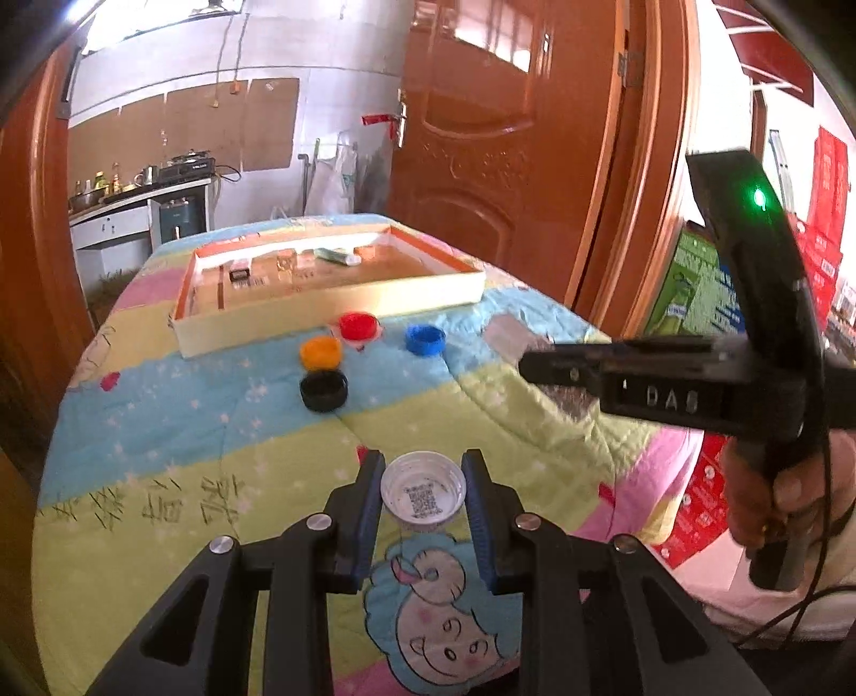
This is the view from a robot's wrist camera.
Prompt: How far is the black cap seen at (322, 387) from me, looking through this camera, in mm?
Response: Looks like 199 mm.

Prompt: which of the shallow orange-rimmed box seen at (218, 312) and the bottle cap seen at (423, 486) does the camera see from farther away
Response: My answer is the shallow orange-rimmed box.

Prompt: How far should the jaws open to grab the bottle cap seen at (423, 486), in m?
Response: Approximately 0.030 m.

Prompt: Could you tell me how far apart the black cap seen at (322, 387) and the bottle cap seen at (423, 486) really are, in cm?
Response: Roughly 11.1 cm in a straight line.

